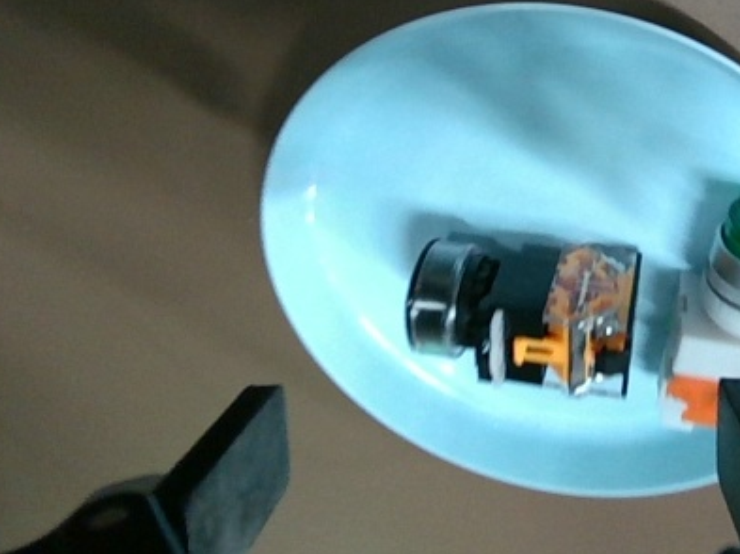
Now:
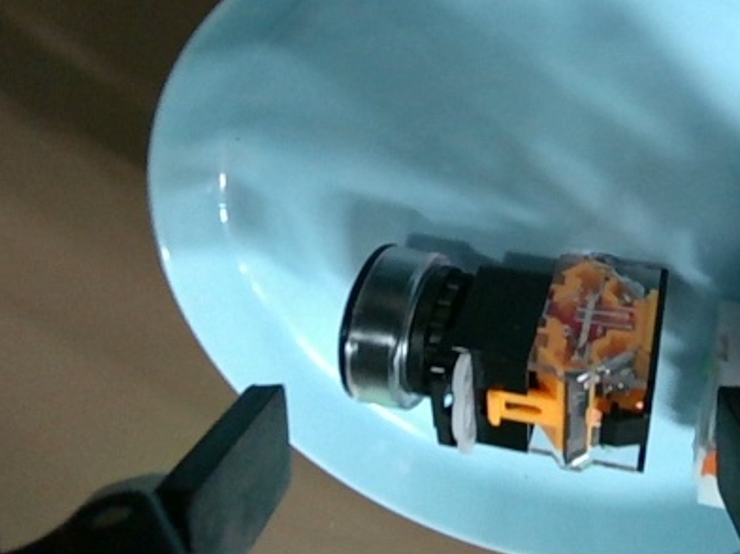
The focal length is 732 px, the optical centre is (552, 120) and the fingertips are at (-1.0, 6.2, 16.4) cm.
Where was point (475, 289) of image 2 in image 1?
[501, 269]
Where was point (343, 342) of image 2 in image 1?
[409, 308]
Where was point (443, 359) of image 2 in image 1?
[482, 317]
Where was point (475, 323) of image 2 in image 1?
[504, 288]
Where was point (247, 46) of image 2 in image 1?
[340, 98]
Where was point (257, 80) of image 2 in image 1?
[343, 122]
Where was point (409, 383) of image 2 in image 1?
[457, 337]
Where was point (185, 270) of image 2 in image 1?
[280, 260]
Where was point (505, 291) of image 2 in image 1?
[524, 268]
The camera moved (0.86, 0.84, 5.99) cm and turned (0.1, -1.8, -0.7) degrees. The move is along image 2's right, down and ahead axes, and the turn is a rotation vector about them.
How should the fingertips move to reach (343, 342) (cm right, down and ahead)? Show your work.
Same point in image 1: (409, 308)
Lens distortion: small
Corrected for the turn = (409, 308) rotated by (-0.1, 1.8, 0.7) degrees = (430, 307)
Shift in x = 430 - 343 = 87 px
Pixels from centre = 430 - 552 = -122 px
Depth = (focal length × move right - pixels from centre × move ahead) / shift = (732 × 0.86 - (-122) × 5.99) / 87 = (629.52 - (-730.78)) / 87 = 1360.3 / 87 = 15.6 cm
Right of the camera = (x - centre x) × depth / focal length = (343 - 552) × 15.6 / 732 = -4.5 cm
Down from the camera = (y - centre y) × depth / focal length = (342 - 120) × 15.6 / 732 = 4.7 cm
From the fingertips = (right, down, depth) - fingertips = (-4.5, 4.7, 15.6) - (-1.0, 6.2, 16.4) = (-3.5, -1.5, -0.8) cm
Between the fingers? maybe
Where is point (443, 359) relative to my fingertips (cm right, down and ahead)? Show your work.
Same point in image 1: (482, 317)
Lens distortion: small
Corrected for the turn = (482, 317) rotated by (-0.1, 1.8, 0.7) degrees = (503, 317)
Shift in x = 503 - 443 = 60 px
Pixels from centre = 503 - 552 = -49 px
Depth = (focal length × move right - pixels from centre × move ahead) / shift = (732 × 0.86 - (-49) × 5.99) / 60 = (629.52 - (-293.51)) / 60 = 923.03 / 60 = 15.4 cm
Right of the camera = (x - centre x) × depth / focal length = (443 - 552) × 15.4 / 732 = -2.3 cm
Down from the camera = (y - centre y) × depth / focal length = (359 - 120) × 15.4 / 732 = 5.0 cm
From the fingertips = (right, down, depth) - fingertips = (-2.3, 5.0, 15.4) - (-1.0, 6.2, 16.4) = (-1.3, -1.2, -1.0) cm
Between the fingers? maybe
